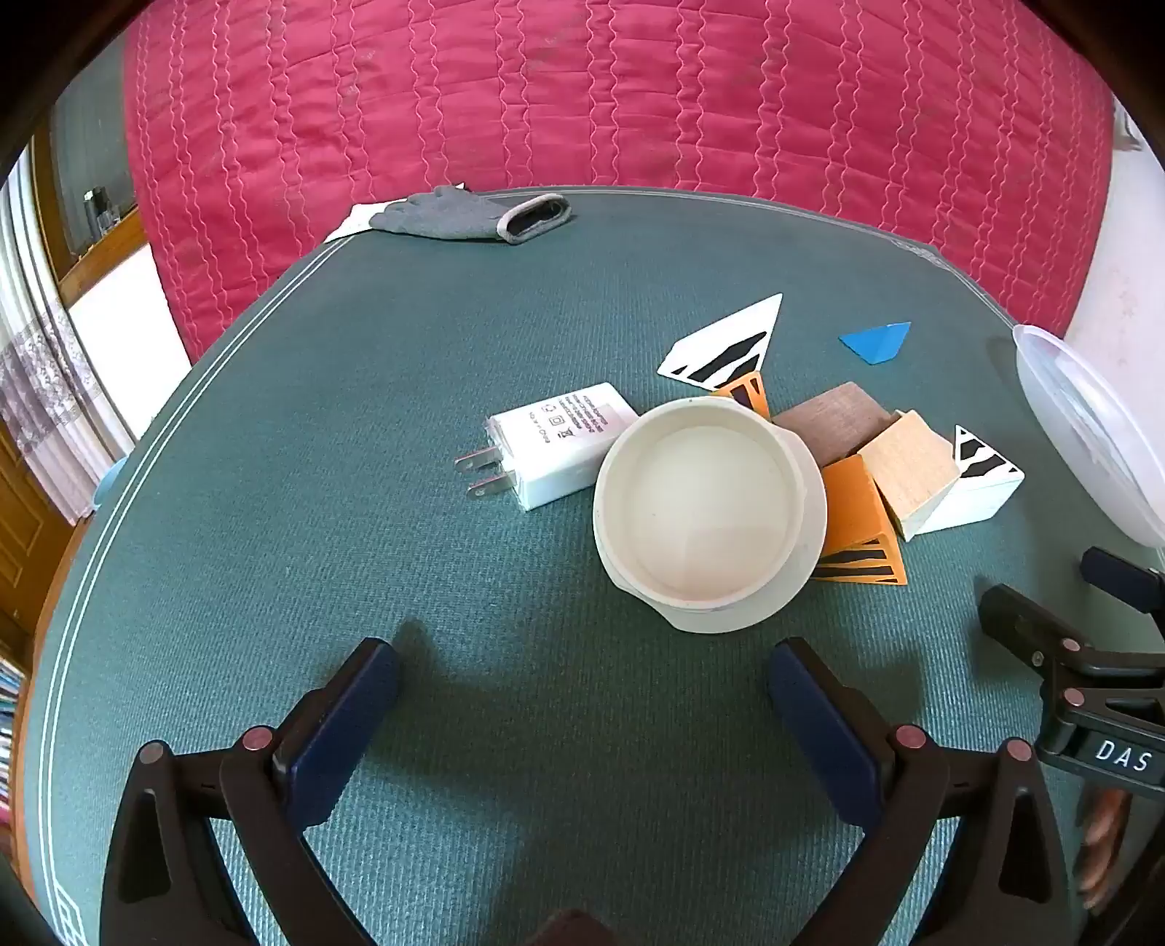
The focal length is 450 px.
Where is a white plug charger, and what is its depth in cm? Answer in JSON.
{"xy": [547, 448], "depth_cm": 13.0}
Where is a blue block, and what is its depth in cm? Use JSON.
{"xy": [875, 346], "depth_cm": 19.2}
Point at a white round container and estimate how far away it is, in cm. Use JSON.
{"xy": [710, 501], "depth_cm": 10.9}
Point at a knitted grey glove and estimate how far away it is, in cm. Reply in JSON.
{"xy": [451, 212], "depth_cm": 30.9}
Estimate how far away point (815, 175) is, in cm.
38.9
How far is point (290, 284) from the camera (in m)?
0.289
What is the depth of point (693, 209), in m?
0.359
